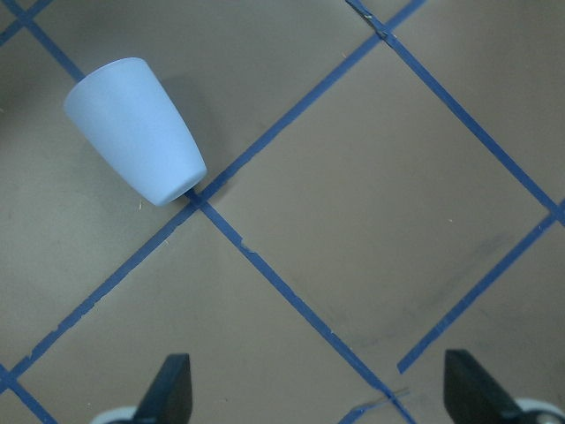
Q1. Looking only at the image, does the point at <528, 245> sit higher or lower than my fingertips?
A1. Higher

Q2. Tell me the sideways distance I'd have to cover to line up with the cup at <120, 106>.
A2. Left 14.0 cm

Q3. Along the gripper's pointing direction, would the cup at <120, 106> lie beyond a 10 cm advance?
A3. Yes

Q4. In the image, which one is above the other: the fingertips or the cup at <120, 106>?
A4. The cup at <120, 106>

